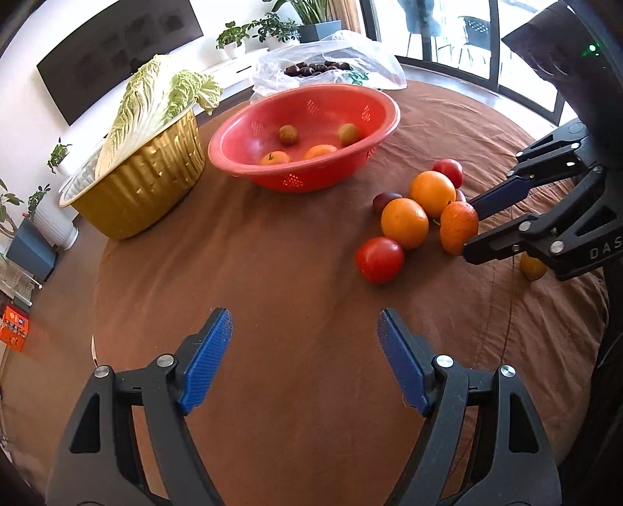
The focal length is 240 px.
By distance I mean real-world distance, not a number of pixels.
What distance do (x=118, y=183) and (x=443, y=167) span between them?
320 millimetres

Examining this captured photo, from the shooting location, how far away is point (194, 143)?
278 millimetres

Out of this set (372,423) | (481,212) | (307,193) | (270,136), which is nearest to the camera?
(372,423)

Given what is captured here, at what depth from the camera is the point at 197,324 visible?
170mm

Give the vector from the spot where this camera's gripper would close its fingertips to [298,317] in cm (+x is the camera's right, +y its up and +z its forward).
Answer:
(-0.4, -1.1, 2.7)

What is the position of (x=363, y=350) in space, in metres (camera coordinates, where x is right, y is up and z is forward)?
(0.036, -0.062, 0.135)

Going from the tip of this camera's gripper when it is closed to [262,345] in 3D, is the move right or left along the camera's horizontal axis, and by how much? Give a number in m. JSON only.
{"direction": "left", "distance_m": 0.028}

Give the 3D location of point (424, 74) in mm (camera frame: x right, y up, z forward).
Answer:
(1098, 1608, 1564)

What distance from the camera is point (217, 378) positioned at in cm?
14.2

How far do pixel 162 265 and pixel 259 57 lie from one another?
37.7cm

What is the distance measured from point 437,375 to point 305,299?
4.28 inches

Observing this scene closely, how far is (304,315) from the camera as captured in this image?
157 millimetres

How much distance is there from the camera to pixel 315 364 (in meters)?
0.137

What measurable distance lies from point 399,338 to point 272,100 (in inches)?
11.92

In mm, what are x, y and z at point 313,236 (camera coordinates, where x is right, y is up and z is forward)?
(7, 11, 194)

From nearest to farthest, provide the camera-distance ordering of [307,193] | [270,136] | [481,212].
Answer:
[481,212] → [307,193] → [270,136]

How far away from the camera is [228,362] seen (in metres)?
0.148

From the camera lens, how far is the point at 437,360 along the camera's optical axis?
0.228 ft

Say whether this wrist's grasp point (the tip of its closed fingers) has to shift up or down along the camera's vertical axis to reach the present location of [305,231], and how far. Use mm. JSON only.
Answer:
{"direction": "up", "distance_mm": 50}

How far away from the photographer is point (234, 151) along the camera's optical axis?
23.4cm

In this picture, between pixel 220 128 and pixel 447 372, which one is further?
pixel 220 128

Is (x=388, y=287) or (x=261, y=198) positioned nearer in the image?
(x=388, y=287)

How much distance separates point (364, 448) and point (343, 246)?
142 mm

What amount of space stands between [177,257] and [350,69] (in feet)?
1.416

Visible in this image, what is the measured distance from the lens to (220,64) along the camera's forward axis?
146.5 cm

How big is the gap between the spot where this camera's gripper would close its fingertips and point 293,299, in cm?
3.6
